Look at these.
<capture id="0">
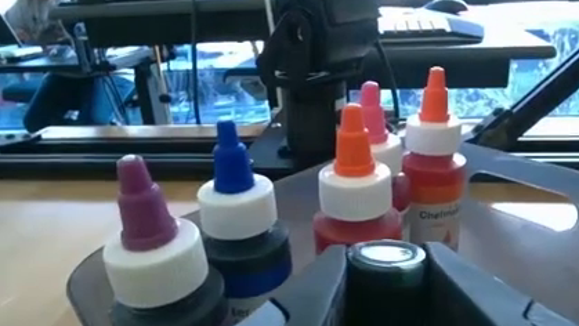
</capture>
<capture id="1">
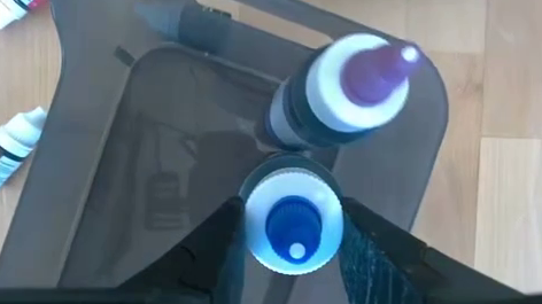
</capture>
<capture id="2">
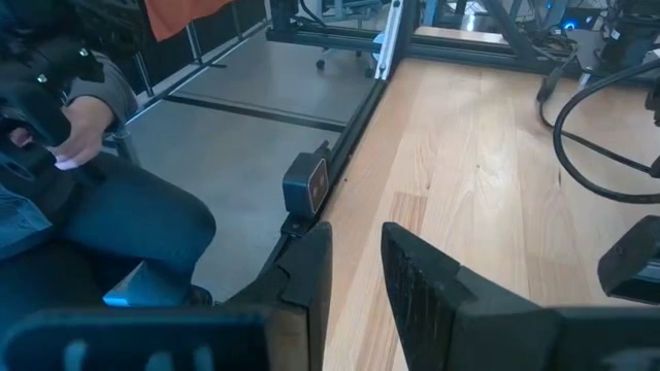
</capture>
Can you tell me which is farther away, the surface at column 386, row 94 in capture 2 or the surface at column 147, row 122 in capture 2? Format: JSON {"estimate": "surface at column 147, row 122 in capture 2"}
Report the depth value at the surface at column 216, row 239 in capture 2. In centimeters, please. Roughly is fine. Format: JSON {"estimate_cm": 137}
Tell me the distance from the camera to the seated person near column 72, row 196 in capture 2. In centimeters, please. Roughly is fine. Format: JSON {"estimate_cm": 53}
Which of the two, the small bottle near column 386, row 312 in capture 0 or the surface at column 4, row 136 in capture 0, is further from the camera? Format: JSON {"estimate": "surface at column 4, row 136 in capture 0"}
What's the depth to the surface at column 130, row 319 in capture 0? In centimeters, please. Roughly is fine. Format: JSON {"estimate_cm": 13}
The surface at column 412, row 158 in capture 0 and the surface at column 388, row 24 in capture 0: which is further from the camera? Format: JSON {"estimate": "surface at column 388, row 24 in capture 0"}
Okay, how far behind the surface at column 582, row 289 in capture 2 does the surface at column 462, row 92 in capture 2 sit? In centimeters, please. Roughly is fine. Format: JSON {"estimate_cm": 25}
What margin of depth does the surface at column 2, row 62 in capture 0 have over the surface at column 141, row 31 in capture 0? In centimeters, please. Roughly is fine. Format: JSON {"estimate_cm": 105}
